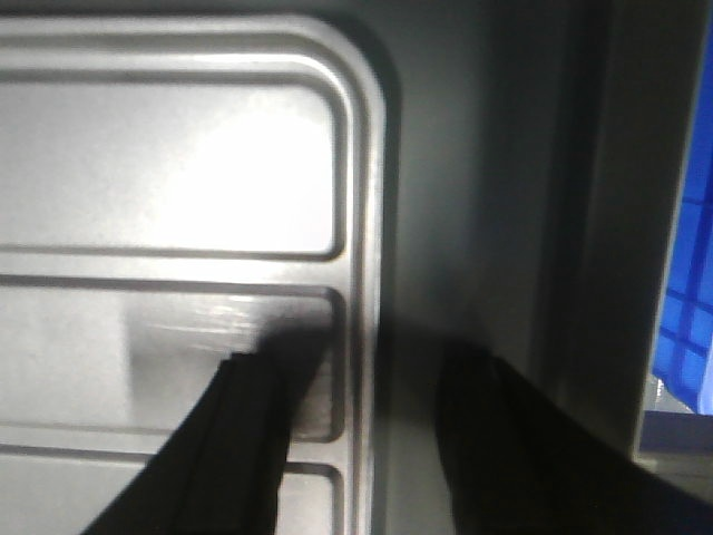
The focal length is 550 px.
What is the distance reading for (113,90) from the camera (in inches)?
4.35

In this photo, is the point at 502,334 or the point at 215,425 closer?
the point at 215,425

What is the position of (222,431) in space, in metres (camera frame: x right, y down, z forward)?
(-0.021, 0.029, 0.087)

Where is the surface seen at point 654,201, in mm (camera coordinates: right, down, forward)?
(55, -9, 102)

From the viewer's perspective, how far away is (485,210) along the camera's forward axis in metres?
0.118

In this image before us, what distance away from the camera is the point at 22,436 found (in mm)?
136

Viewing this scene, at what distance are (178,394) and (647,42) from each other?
12.0 centimetres

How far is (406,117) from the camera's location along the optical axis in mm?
113

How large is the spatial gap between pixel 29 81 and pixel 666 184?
124 millimetres

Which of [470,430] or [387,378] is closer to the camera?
[470,430]

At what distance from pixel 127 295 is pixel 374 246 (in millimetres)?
56

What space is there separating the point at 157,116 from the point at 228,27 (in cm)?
2.3

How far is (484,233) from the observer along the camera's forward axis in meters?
0.120

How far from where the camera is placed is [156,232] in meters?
0.118

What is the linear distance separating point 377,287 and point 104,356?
0.214 ft

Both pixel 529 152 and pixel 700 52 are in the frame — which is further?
pixel 529 152

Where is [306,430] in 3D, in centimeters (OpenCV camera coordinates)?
(-1.2, 4.3, 12.9)

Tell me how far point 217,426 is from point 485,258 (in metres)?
0.066

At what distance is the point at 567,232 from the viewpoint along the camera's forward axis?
118 mm

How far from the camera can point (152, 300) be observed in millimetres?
123

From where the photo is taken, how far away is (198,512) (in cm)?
7.1
